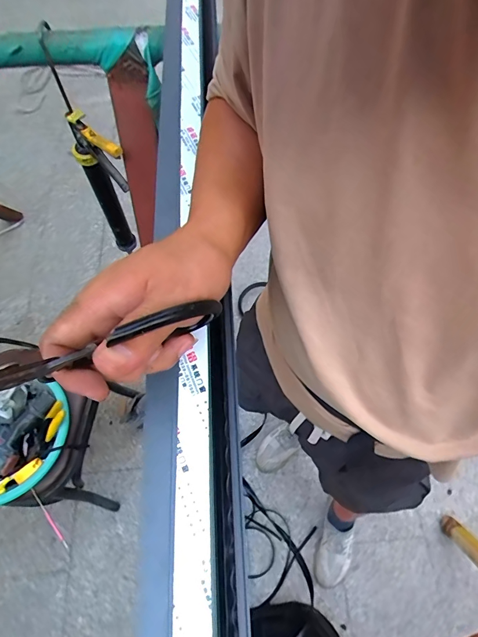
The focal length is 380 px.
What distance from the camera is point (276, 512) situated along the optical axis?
133.6 cm

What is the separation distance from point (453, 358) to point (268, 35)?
0.246 m

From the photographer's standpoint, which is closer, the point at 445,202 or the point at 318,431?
the point at 445,202

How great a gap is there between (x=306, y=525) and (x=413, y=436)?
1108 mm

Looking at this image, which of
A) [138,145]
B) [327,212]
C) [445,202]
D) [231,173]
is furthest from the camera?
[138,145]

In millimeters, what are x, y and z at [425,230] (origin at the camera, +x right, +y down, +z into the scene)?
(114, -54, 231)

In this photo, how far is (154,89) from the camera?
0.709 m

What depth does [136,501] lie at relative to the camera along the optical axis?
1.369 m

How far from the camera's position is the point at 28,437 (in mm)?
920

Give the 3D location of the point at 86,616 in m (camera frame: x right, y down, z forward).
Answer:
(-0.496, 0.966, 1.222)

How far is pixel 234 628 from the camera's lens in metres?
0.258

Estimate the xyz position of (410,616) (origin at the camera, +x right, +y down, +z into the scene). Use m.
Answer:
(0.534, 0.929, 1.174)

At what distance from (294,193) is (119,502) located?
4.651 feet

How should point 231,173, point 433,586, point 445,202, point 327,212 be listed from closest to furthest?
point 445,202, point 327,212, point 231,173, point 433,586

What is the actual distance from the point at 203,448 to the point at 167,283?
129 mm

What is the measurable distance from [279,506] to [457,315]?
4.241ft

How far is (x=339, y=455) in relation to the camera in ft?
2.166

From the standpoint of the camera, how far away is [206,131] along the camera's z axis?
1.292ft

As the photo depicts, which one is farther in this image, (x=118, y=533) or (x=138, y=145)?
(x=118, y=533)

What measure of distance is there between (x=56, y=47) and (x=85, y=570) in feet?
4.834

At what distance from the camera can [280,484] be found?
137.4 centimetres

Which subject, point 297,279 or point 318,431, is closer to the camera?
point 297,279

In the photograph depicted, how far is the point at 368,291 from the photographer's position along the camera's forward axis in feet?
0.939
